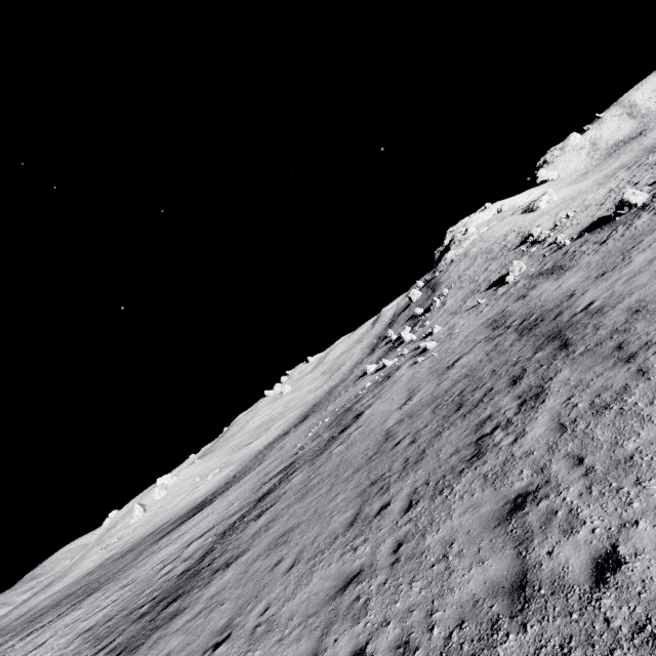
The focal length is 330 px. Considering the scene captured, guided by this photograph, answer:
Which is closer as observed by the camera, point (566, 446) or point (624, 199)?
point (566, 446)

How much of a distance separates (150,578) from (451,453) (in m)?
20.1

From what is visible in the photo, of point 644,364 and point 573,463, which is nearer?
point 573,463

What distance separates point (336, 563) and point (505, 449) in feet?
16.7

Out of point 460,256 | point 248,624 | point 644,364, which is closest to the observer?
point 644,364

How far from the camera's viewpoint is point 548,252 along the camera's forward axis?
3347cm

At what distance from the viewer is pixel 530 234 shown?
45312 millimetres

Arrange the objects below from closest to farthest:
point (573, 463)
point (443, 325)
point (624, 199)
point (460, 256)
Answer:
point (573, 463) < point (624, 199) < point (443, 325) < point (460, 256)

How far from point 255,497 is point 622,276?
74.8ft

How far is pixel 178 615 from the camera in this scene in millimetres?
11758

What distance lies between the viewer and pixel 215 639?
28.7 ft

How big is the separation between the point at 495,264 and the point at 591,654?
51336mm

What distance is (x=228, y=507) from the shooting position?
2402 centimetres

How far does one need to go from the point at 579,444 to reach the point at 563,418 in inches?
48.3

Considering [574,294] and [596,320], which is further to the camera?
[574,294]

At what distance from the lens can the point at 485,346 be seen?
18.2 m

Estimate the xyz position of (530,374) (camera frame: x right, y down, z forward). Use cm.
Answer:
(683, 157, 1107)

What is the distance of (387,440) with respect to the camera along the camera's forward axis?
14.5m

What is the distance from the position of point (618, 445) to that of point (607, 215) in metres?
32.4

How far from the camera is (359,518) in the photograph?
9.68 m

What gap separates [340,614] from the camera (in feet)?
21.5

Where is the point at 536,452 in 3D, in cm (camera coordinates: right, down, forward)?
(456, 272, 718)

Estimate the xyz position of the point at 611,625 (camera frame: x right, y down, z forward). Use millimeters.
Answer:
(3151, 3310, 3646)
